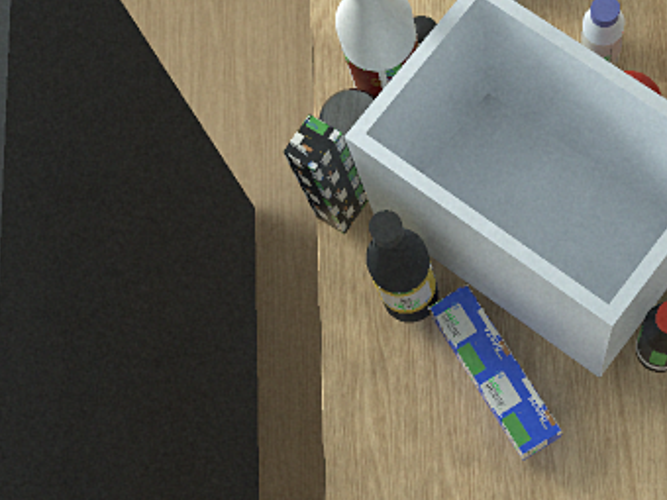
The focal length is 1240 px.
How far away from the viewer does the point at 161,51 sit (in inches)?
96.09

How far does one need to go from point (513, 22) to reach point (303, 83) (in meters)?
1.229

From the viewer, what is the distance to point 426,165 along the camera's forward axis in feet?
4.446

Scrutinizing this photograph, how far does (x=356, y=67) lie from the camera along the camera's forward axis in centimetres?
125.3

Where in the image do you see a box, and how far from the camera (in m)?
[495, 371], 1.244 m

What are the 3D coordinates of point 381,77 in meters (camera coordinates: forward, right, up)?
(1.255, 0.048, 0.173)

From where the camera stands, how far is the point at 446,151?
136.3 cm

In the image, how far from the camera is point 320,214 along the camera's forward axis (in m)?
1.338

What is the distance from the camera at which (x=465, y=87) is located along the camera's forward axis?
1.303 meters

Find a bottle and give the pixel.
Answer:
(401, 267)

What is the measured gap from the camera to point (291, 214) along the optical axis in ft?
7.539

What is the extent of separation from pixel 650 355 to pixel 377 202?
318mm

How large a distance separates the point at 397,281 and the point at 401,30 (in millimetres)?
241

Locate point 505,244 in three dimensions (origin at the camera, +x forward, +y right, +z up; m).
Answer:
(1.095, 0.152, 0.005)

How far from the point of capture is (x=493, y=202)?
4.386 feet
